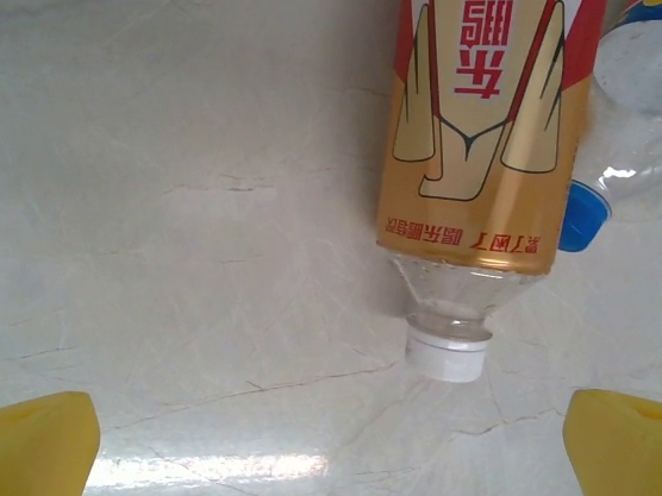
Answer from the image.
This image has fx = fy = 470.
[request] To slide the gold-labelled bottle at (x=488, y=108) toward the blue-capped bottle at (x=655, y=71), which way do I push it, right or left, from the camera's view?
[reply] Right.
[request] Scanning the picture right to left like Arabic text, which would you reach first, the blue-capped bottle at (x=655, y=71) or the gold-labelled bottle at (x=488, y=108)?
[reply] The blue-capped bottle.
